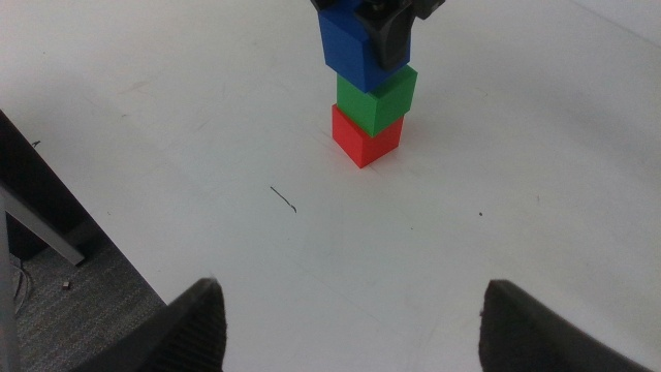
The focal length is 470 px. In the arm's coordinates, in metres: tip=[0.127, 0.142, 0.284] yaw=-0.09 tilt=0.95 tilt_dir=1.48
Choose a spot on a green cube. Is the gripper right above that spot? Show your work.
Green cube: pixel (375, 107)
Where the gripper would land: below the image
Offset right in the image ≈ 0.030 m
Offset up in the image ≈ 0.236 m
Image right, in the arm's axes = (cos(yaw), sin(yaw)) = (cos(-0.09), sin(-0.09)) = (0.996, -0.090)
Image up, in the arm's axes = (-sin(yaw), cos(yaw)) = (0.090, 0.996)
Move = offset right * image right + offset up * image up = 0.030 * (0.996, -0.090) + 0.236 * (0.090, 0.996) = (0.051, 0.232) m
New position = tip + move = (0.127, 0.142) + (0.051, 0.232) = (0.178, 0.374) m
Length of the move = sqrt(0.051^2 + 0.232^2) = 0.238 m
Lined up (within 0.02 m)? 0.238 >= 0.02, so no
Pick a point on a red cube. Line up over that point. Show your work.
Red cube: pixel (364, 148)
Where the gripper would land: below the image
Offset right in the image ≈ 0.024 m
Offset up in the image ≈ 0.239 m
Image right, in the arm's axes = (cos(yaw), sin(yaw)) = (cos(-0.09), sin(-0.09)) = (0.996, -0.090)
Image up, in the arm's axes = (-sin(yaw), cos(yaw)) = (0.090, 0.996)
Move = offset right * image right + offset up * image up = 0.024 * (0.996, -0.090) + 0.239 * (0.090, 0.996) = (0.045, 0.236) m
New position = tip + move = (0.127, 0.142) + (0.045, 0.236) = (0.172, 0.378) m
Length of the move = sqrt(0.045^2 + 0.236^2) = 0.240 m
Lined up before moving (within 0.02 m)? 0.240 >= 0.02, so no
